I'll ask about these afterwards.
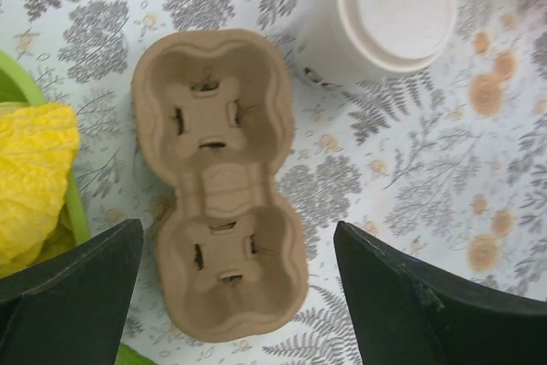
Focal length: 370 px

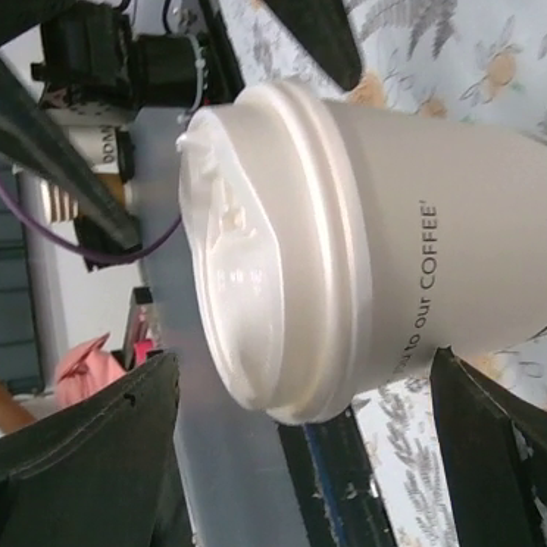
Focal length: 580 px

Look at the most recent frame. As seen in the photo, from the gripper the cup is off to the right.
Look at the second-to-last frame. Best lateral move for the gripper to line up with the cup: right.
